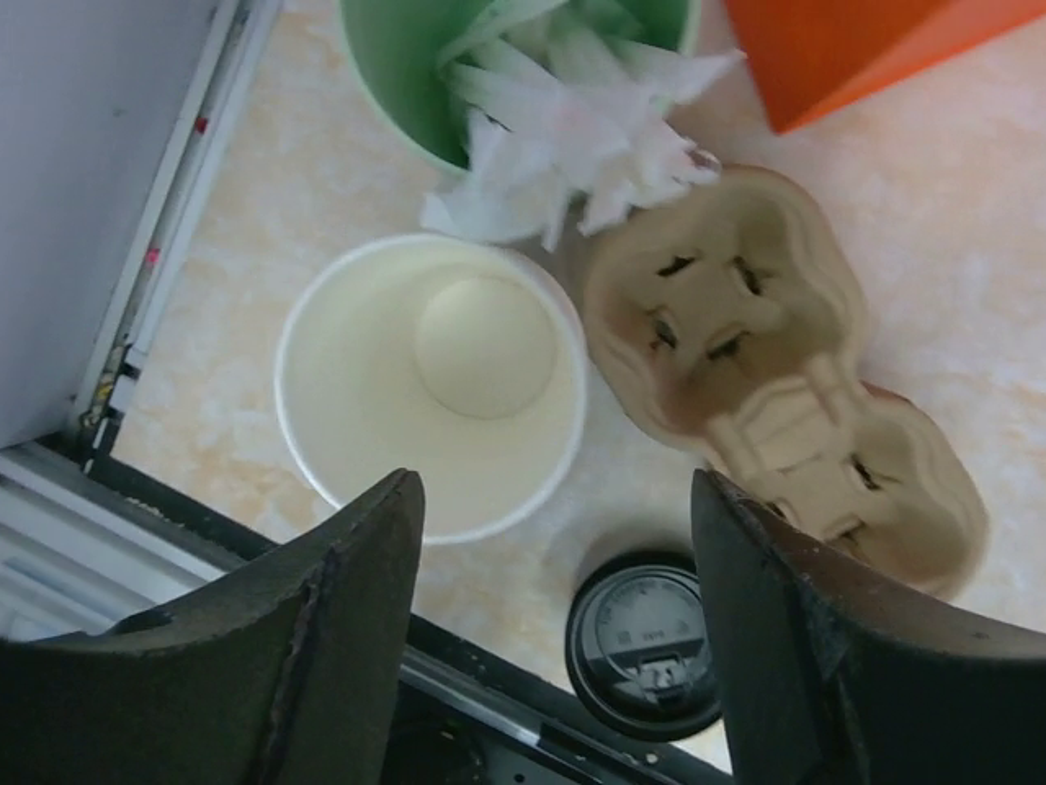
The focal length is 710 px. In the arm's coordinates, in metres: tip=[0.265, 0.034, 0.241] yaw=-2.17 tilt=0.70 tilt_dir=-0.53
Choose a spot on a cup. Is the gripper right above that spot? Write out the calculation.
Cup: pixel (430, 355)
Where the gripper would land: (581, 357)
Offset right in the picture ≈ -0.072 m
Offset up in the picture ≈ 0.004 m
Picture right, in the arm's axes = (cos(yaw), sin(yaw)) = (cos(-2.17), sin(-2.17)) = (-0.564, -0.826)
Picture up, in the arm's axes = (-sin(yaw), cos(yaw)) = (0.826, -0.564)
Move = offset right · picture right + offset up · picture up = -0.072 · (-0.564, -0.826) + 0.004 · (0.826, -0.564) = (0.044, 0.057) m
Target = tip + move = (0.265, 0.034) + (0.044, 0.057) = (0.309, 0.091) m
Distance to move = √(0.044² + 0.057²) = 0.072 m
Lined up (within 0.02 m)? 0.072 ≥ 0.02, so no
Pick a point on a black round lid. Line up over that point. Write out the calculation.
Black round lid: pixel (638, 654)
Where the gripper would land: (581, 357)
Offset right in the picture ≈ 0.032 m
Offset up in the picture ≈ -0.154 m
Picture right, in the arm's axes = (cos(yaw), sin(yaw)) = (cos(-2.17), sin(-2.17)) = (-0.564, -0.826)
Picture up, in the arm's axes = (-sin(yaw), cos(yaw)) = (0.826, -0.564)
Move = offset right · picture right + offset up · picture up = 0.032 · (-0.564, -0.826) + (-0.154) · (0.826, -0.564) = (-0.145, 0.060) m
Target = tip + move = (0.265, 0.034) + (-0.145, 0.060) = (0.120, 0.094) m
Distance to move = √((-0.145)² + 0.060²) = 0.157 m
Already lined up (within 0.02 m)? 0.157 ≥ 0.02, so no
